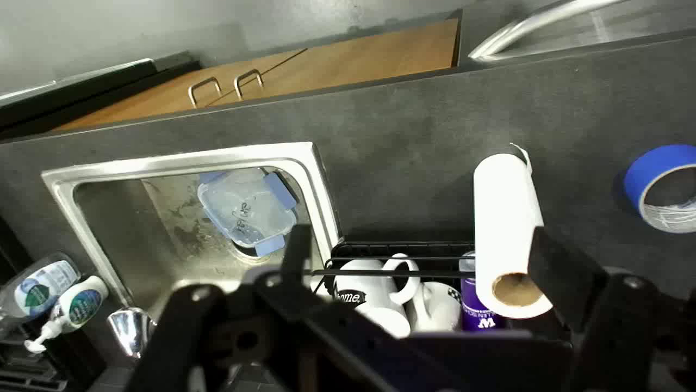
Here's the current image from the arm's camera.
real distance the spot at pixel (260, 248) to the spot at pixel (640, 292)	778 millimetres
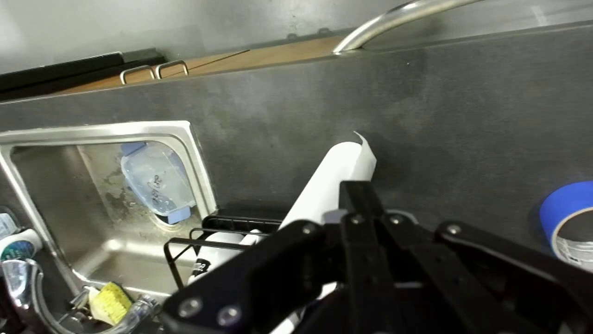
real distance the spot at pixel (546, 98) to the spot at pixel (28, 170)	971 millimetres
